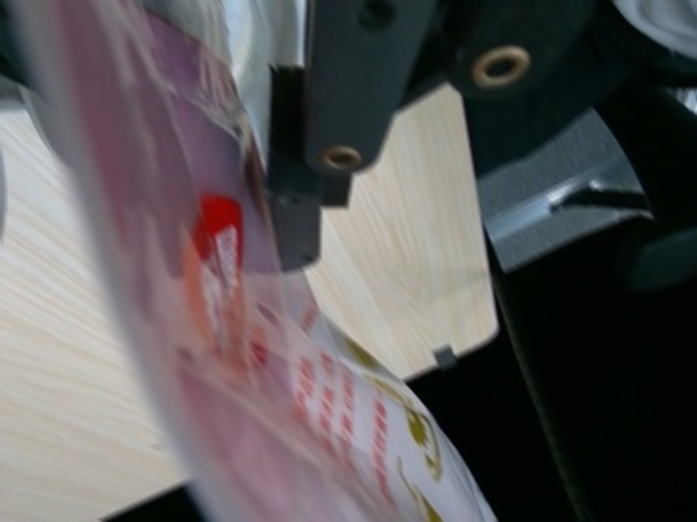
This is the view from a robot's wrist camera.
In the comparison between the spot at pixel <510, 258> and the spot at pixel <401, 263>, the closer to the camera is the spot at pixel <401, 263>.
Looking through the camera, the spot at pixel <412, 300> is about 44 centimeters away.
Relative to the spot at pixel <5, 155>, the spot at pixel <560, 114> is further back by 21 centimeters.
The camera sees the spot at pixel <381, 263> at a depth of 39 centimeters.
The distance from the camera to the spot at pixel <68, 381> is 36 centimeters.
